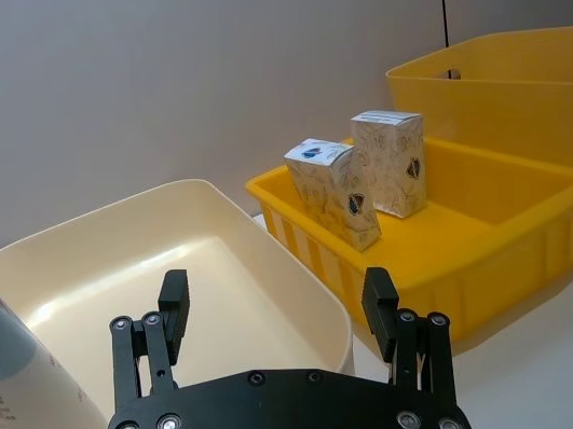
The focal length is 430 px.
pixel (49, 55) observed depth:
38.1 centimeters
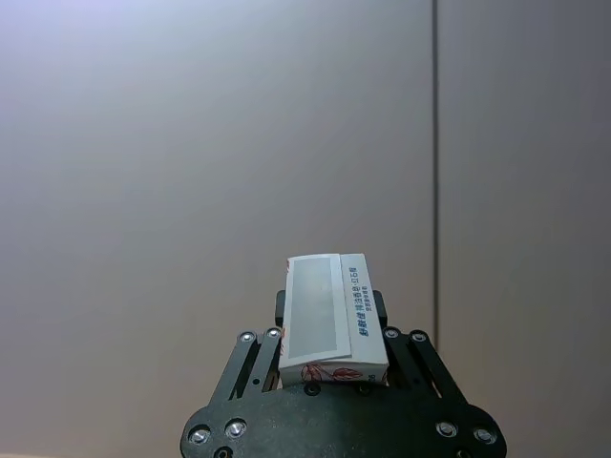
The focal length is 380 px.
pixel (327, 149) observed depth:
42.8 centimeters
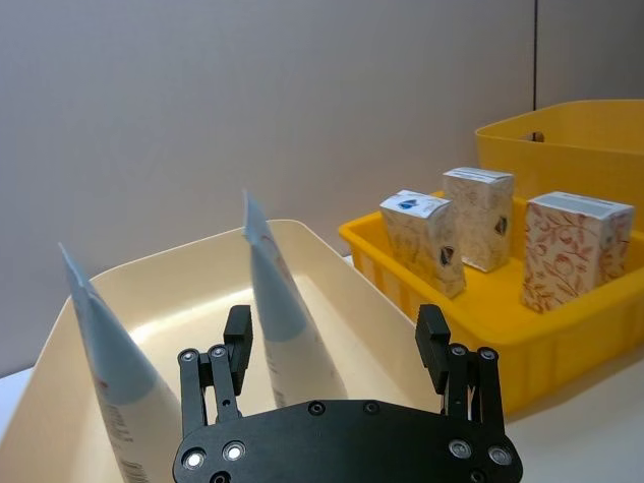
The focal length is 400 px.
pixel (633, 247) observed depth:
30.8 centimeters
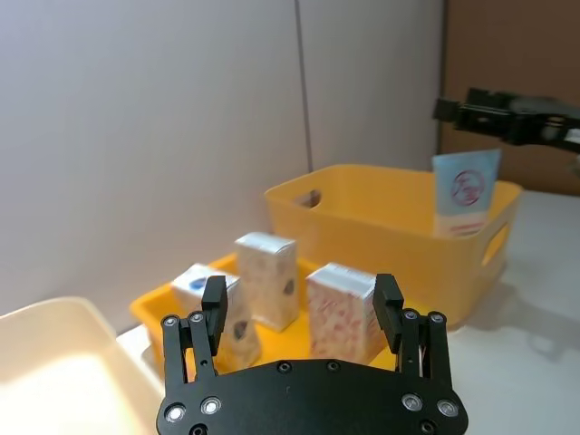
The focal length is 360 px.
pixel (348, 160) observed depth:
66.7 centimeters
